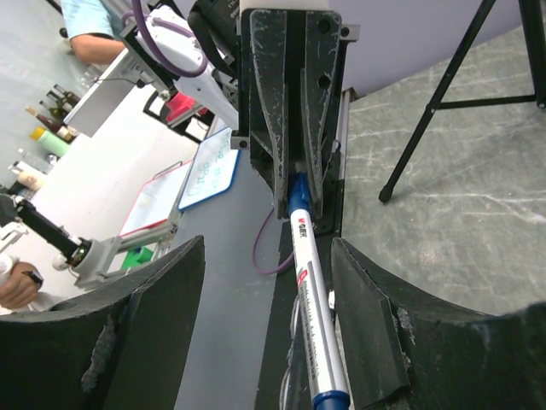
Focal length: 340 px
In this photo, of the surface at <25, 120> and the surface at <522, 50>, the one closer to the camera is the surface at <522, 50>.
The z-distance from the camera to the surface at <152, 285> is 9.0 cm.
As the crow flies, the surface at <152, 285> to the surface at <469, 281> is 41.0 cm.
